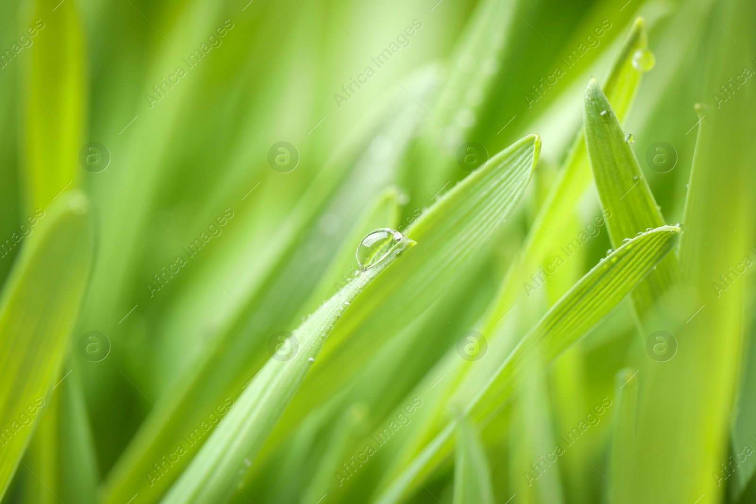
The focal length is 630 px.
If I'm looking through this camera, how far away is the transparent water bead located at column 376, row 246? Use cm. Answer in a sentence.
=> The distance between the camera and the transparent water bead located at column 376, row 246 comes out to 3.5 cm.
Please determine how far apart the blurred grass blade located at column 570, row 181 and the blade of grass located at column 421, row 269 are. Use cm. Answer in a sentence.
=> Measured in 3D, the distance from the blurred grass blade located at column 570, row 181 to the blade of grass located at column 421, row 269 is 1.1 cm.
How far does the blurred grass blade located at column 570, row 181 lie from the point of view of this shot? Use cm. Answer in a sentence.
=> The range from the camera to the blurred grass blade located at column 570, row 181 is 3.8 cm.
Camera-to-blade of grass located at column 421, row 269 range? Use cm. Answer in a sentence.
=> As far as I can tell, the blade of grass located at column 421, row 269 is 3.4 cm from the camera.
